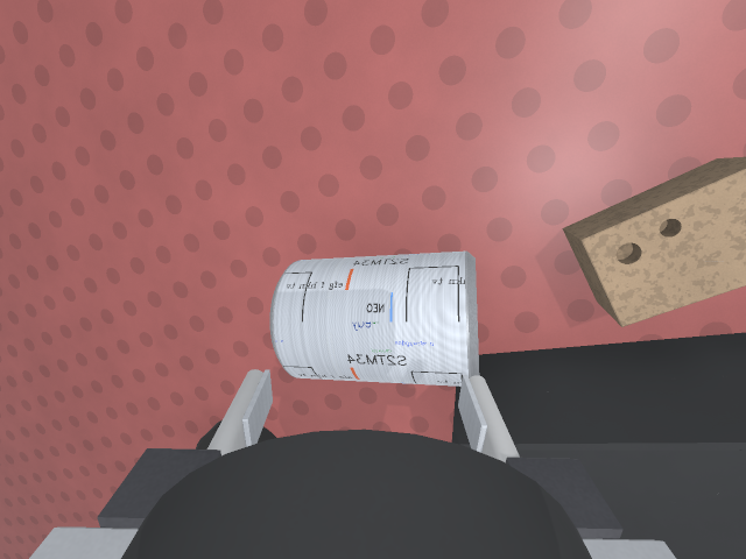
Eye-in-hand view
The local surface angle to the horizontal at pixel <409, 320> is 20°.
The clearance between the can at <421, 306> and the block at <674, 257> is 5.0 centimeters.
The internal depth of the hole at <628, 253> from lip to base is 1.0 centimeters.
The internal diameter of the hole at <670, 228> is 0.8 centimeters.
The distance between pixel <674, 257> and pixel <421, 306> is 11.7 centimeters.
